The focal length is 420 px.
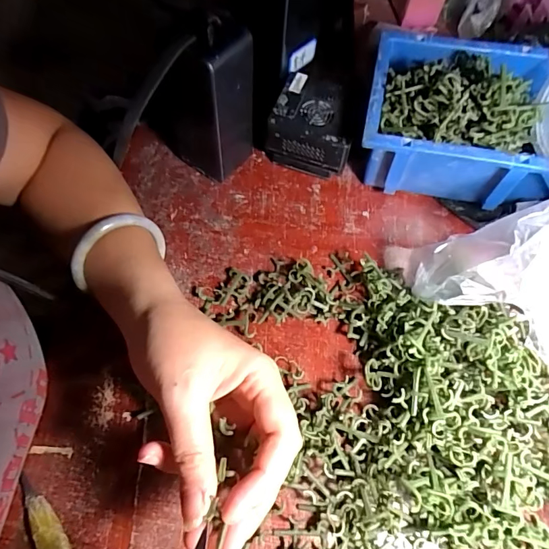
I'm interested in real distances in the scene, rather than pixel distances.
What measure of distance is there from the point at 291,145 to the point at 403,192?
0.116 m

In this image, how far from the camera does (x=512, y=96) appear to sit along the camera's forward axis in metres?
0.316

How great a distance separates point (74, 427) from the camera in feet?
0.975

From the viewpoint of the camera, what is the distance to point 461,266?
29.0cm

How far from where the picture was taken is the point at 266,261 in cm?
36.4

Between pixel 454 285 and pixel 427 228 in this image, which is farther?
pixel 427 228

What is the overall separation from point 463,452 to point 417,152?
216 mm

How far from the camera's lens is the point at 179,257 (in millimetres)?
362

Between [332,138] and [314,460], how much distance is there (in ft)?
0.848

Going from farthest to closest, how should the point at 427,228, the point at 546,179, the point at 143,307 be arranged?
the point at 427,228, the point at 546,179, the point at 143,307

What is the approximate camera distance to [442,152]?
322mm

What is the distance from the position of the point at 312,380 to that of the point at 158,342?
13.7 centimetres

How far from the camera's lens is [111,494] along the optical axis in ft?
0.920

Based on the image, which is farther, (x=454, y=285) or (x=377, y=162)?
(x=377, y=162)

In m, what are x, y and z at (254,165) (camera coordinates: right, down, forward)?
(-0.019, -0.106, 0.408)

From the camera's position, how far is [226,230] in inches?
14.79

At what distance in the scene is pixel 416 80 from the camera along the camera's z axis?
0.342 m

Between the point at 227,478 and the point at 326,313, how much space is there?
0.157 m

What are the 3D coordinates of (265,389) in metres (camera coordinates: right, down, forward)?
(-0.005, 0.062, 0.225)

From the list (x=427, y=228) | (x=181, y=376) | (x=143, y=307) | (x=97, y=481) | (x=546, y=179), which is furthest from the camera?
(x=427, y=228)

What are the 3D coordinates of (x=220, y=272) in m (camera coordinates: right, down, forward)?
(-0.046, -0.001, 0.356)

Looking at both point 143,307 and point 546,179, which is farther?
point 546,179

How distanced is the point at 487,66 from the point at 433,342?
0.724 ft
